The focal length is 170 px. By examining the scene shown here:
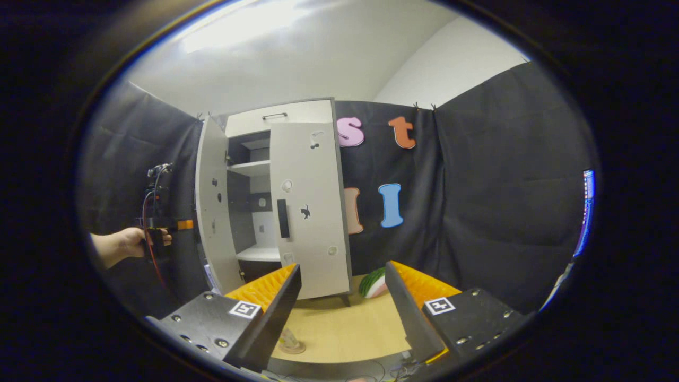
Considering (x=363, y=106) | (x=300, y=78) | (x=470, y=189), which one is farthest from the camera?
(x=300, y=78)

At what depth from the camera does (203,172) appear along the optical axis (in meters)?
0.432

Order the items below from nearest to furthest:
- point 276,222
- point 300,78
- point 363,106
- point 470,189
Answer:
point 276,222 → point 470,189 → point 363,106 → point 300,78

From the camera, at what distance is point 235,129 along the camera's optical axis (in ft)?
2.042

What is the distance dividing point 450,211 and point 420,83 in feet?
4.821

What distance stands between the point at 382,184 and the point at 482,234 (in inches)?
30.14

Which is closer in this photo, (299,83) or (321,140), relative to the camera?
(321,140)

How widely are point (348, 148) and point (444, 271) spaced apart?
126.0 cm

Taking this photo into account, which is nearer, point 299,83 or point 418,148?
point 418,148

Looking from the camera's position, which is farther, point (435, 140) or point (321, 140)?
point (435, 140)

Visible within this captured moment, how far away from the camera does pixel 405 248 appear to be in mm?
1088

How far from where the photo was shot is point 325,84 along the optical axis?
192.1cm

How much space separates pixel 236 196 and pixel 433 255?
1.415 m

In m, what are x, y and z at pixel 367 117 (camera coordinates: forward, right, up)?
(1.060, 0.189, 0.610)

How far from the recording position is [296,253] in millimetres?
574

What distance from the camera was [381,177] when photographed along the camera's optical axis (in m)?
1.065

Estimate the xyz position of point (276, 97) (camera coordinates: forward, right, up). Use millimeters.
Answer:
(2026, -955, 1643)

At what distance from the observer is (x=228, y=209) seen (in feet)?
2.099

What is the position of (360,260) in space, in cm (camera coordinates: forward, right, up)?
(106.7, 13.7, -50.4)

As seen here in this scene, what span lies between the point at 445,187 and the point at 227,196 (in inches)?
54.08

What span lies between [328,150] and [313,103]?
0.302 m

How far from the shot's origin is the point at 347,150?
3.409 ft

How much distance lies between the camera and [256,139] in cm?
72.6
